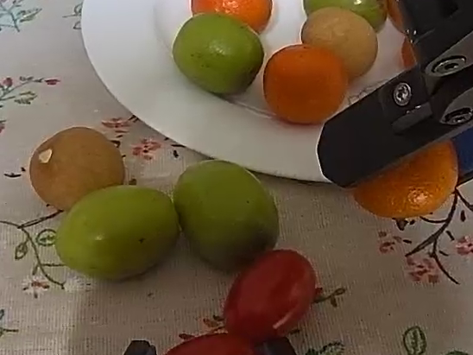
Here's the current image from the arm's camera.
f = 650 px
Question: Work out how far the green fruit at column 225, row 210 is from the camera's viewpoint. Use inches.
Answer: 7.2 inches

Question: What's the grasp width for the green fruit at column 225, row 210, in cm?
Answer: 2.7 centimeters

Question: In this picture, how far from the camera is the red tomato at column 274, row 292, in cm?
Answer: 16.9 centimeters

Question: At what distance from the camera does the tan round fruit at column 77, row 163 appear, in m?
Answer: 0.196 meters

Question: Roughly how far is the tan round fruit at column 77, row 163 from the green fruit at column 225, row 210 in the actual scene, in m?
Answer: 0.049 meters

